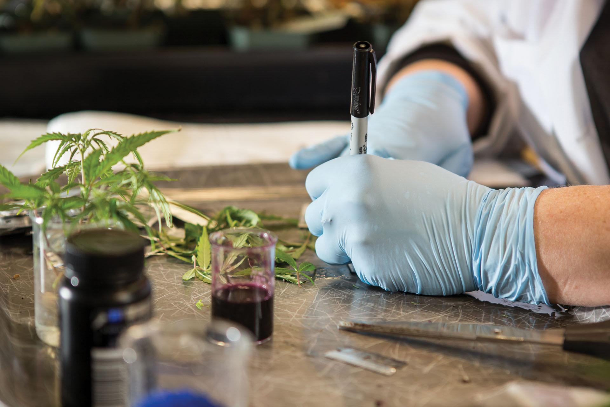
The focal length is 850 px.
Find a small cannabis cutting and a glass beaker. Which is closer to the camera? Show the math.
Small cannabis cutting: at (233, 219), depth ≈ 73.6 cm
Glass beaker: at (50, 270), depth ≈ 55.2 cm
Compare the depths: 55.2 < 73.6
Closer to the camera: glass beaker
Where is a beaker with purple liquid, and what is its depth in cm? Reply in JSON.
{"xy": [244, 279], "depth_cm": 58.6}
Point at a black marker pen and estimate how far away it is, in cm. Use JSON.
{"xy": [362, 94], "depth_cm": 65.2}
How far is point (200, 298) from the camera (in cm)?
63.3
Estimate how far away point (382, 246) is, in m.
0.636
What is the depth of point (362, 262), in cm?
64.0
